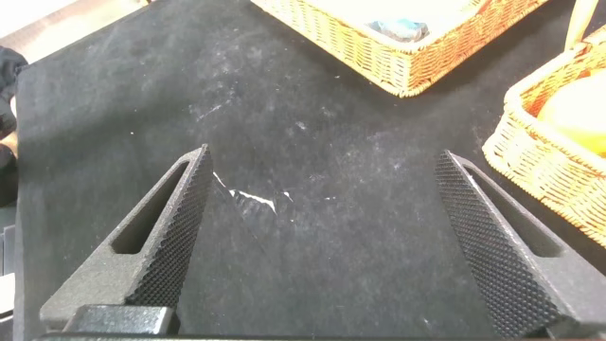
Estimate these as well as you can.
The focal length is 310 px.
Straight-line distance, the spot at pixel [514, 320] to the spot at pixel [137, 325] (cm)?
9.1 centimeters
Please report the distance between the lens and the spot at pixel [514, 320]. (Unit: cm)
7.9 centimeters
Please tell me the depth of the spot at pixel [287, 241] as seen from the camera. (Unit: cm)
28.9 centimeters
